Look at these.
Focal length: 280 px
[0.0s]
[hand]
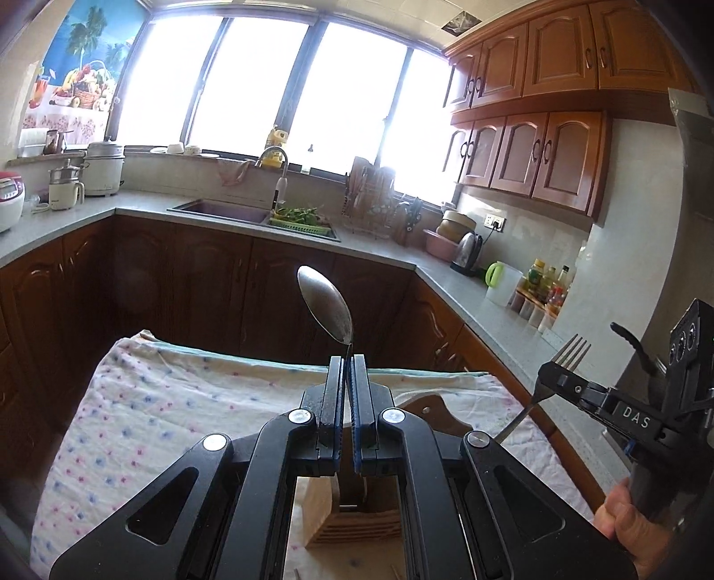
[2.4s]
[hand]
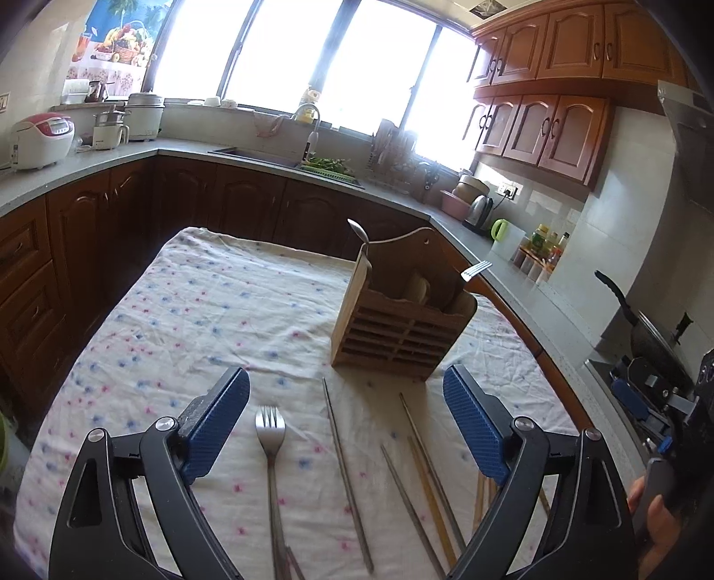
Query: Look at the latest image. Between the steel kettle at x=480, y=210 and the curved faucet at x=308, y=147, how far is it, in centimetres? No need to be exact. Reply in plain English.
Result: Estimated: 104 centimetres.
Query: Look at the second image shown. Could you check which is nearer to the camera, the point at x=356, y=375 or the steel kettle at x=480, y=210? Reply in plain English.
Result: The point at x=356, y=375, by the look of it.
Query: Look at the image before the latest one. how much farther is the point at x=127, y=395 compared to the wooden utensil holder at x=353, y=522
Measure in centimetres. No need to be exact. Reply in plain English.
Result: Around 12 centimetres deeper.
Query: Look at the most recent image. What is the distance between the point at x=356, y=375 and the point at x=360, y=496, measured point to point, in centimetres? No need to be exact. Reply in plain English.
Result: Around 16 centimetres.
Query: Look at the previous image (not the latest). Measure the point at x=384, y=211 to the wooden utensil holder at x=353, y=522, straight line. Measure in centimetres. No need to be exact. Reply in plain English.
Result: approx 145 centimetres
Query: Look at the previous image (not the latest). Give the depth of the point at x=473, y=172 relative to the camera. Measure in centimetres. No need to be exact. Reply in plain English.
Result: The depth is 127 centimetres.
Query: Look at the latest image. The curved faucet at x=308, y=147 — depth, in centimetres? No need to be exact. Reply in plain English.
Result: I'd say 144 centimetres.
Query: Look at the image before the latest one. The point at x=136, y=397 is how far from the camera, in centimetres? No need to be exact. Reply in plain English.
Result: Estimated at 28 centimetres.
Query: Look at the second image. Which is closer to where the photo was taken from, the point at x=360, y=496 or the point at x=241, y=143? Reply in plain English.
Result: The point at x=360, y=496 is in front.
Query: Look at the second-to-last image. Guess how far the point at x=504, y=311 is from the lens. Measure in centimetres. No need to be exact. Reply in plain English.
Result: The point at x=504, y=311 sits about 95 centimetres away.
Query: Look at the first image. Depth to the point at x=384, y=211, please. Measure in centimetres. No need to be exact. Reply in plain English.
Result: The point at x=384, y=211 sits about 145 centimetres away.
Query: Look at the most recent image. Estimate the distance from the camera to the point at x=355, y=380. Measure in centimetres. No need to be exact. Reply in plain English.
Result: Looks like 33 centimetres.
